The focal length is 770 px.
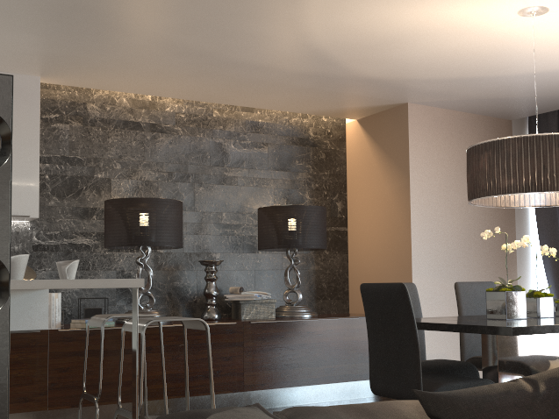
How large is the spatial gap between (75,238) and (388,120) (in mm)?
2828

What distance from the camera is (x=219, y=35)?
4.81 meters

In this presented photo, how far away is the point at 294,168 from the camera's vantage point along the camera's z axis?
23.3 feet

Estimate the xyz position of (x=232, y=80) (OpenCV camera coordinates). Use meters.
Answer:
(-0.35, -0.97, 5.84)

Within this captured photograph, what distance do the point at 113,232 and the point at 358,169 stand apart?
247cm

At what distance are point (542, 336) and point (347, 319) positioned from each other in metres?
2.47

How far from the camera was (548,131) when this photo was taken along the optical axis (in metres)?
7.17

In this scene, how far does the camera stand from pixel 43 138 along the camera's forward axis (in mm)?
6057

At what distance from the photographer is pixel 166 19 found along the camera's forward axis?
14.9 ft

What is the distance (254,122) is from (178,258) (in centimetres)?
141

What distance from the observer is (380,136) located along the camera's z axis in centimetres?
690

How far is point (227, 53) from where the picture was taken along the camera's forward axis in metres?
5.18

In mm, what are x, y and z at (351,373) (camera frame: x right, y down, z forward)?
(597, 1365, 6351)

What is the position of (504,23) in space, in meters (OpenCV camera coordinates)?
(1.34, -1.11, 4.56)

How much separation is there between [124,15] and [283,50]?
1.11m

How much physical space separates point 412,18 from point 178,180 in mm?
2754

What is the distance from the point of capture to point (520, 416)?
1563mm

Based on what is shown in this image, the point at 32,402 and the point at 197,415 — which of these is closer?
the point at 197,415

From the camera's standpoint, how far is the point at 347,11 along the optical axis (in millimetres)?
4381

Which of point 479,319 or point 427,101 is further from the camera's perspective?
point 427,101

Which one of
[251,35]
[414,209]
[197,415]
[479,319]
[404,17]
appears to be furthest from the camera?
[414,209]

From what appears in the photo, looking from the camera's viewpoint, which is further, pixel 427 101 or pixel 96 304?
pixel 427 101

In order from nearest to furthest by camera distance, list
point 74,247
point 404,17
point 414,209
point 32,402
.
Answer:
point 404,17 → point 32,402 → point 74,247 → point 414,209
